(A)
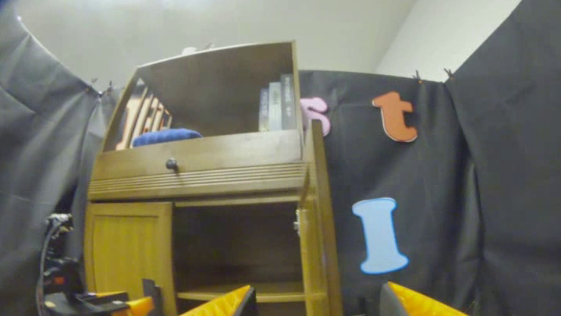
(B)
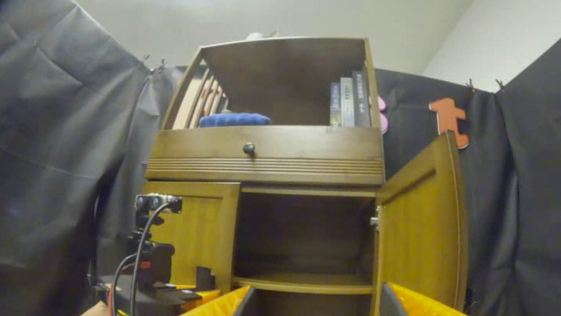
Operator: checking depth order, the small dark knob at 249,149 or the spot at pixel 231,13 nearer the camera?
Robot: The small dark knob at 249,149.
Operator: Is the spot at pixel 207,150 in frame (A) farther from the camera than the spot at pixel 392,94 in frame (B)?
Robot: No.
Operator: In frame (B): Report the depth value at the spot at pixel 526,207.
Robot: 61.1 centimetres.
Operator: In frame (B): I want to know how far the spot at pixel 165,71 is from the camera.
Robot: 114.1 centimetres.
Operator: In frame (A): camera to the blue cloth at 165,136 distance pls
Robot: 59.1 centimetres.
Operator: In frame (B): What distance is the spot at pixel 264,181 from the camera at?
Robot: 49.5 centimetres.
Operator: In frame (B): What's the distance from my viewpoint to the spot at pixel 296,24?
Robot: 198.8 centimetres.
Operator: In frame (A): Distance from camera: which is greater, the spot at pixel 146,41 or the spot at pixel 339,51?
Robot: The spot at pixel 339,51.
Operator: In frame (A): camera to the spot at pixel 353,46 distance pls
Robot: 222.3 centimetres.
